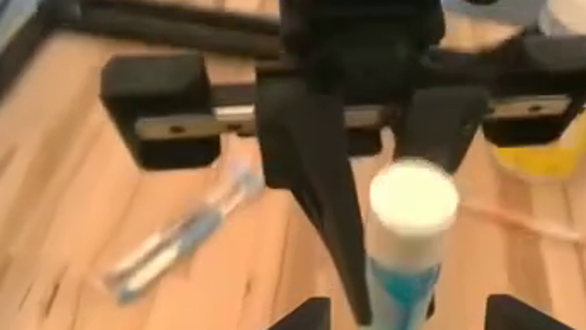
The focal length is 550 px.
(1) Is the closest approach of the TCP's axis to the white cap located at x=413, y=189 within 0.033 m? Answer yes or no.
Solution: Yes
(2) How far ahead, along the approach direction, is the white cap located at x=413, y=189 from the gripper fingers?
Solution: 36 mm
